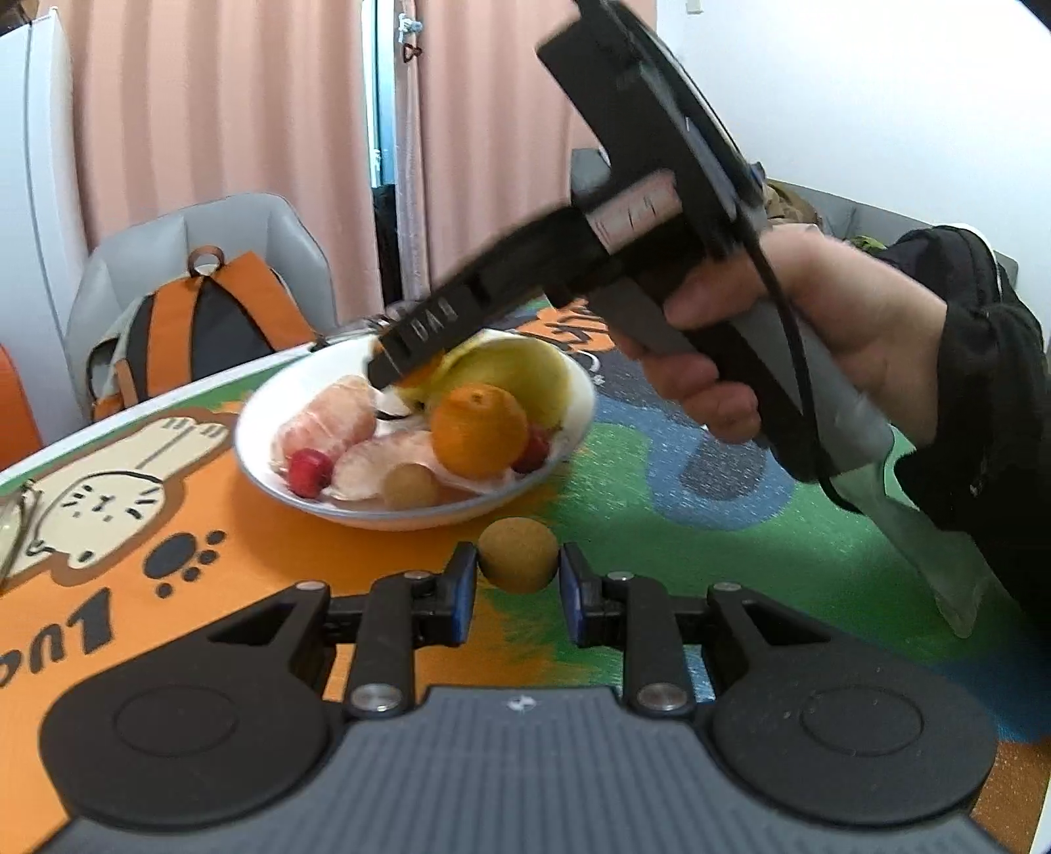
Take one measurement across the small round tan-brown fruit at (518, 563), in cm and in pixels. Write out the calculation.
Physical size: about 2.5 cm
Edges: (518, 517), (518, 593)
Size in the image = 593 - 517 = 76 px
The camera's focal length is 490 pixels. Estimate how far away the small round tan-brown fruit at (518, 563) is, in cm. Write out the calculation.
Distance from the camera = focal length * physical size / size in the image = 490 * 2.5 / 76 = 16.1 cm
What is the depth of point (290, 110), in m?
1.075
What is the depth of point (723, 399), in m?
0.157
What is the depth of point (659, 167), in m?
0.113
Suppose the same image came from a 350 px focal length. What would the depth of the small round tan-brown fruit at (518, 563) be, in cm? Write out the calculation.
Distance from the camera = focal length * physical size / size in the image = 350 * 2.5 / 76 = 11.5 cm
